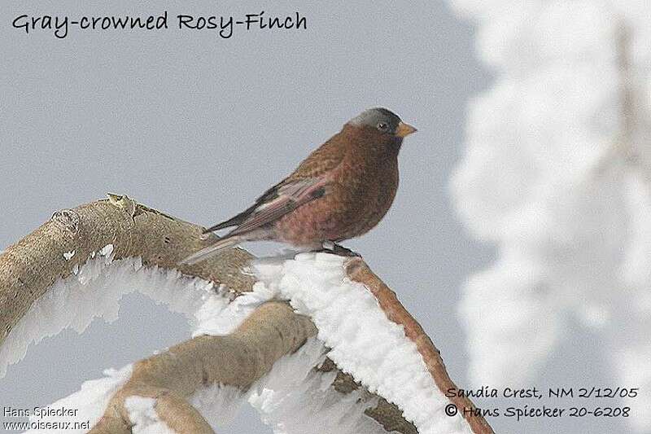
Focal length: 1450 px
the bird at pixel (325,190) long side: 5.8in
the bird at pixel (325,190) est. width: 2.0in
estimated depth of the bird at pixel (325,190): 31.5in
